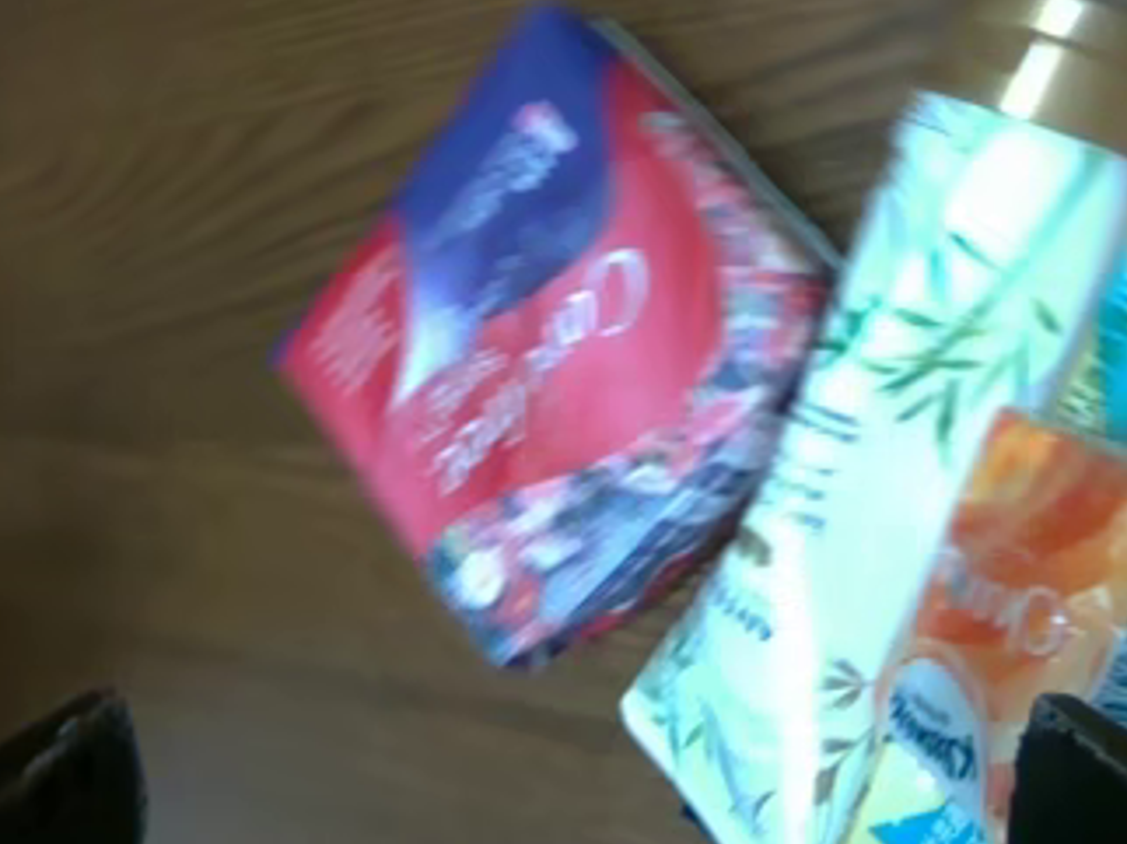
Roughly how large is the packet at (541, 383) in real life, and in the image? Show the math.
True span ~ 13.1 cm
Edges: (413, 557), (723, 138)
Apparent span = sqrt((723 - 413)**2 + (557 - 138)**2) = 521 px
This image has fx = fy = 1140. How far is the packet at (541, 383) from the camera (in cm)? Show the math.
Distance = focal length * true span / apparent span = 1140 * 13.1 / 521 = 28.7 cm
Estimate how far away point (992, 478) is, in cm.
22.4
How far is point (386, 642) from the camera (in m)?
0.372
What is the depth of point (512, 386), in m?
0.274
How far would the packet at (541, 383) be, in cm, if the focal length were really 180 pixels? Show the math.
Distance = focal length * true span / apparent span = 180 * 13.1 / 521 = 4.5 cm
